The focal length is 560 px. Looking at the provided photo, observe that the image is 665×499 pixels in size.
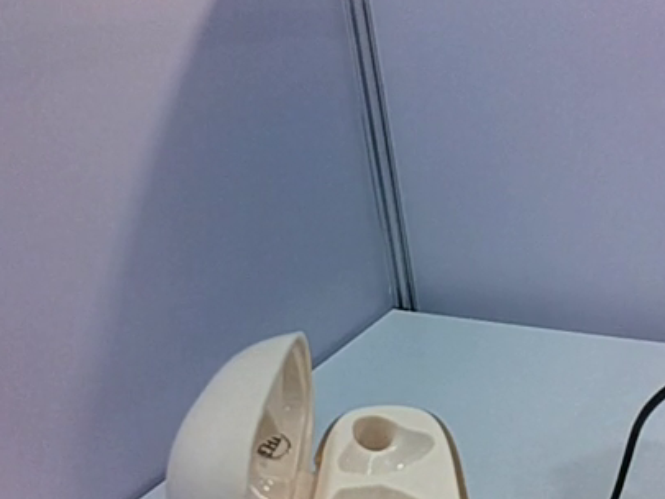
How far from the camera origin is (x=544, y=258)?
2.666 ft

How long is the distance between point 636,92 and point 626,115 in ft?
0.115

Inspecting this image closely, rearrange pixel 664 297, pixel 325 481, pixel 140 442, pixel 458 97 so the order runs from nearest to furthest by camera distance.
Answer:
1. pixel 325 481
2. pixel 140 442
3. pixel 664 297
4. pixel 458 97

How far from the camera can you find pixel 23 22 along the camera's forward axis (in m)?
0.466

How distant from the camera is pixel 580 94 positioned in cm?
69.4

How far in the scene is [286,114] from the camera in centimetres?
76.5

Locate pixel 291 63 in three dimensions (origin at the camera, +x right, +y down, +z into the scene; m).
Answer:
(-0.061, -0.264, 0.764)

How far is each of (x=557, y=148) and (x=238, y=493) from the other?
77.2 centimetres

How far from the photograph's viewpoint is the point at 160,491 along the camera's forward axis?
23.25 inches

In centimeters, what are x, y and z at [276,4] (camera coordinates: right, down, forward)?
(-8.3, -34.4, 73.3)

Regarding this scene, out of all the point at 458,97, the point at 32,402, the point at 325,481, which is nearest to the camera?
the point at 325,481

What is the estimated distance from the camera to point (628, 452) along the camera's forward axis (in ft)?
1.597

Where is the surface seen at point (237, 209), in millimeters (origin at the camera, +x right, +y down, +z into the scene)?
(-122, -51, 705)

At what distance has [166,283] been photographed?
625 mm

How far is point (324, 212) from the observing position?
0.837 metres

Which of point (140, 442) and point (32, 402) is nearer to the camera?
point (32, 402)

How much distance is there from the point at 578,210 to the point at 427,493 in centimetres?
76.6

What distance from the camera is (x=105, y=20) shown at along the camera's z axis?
538 mm

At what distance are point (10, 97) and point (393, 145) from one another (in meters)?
0.614

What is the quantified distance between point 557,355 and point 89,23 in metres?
0.711

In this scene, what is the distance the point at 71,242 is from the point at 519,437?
52.2 cm

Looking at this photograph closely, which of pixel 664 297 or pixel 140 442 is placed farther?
pixel 664 297

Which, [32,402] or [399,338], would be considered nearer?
[32,402]
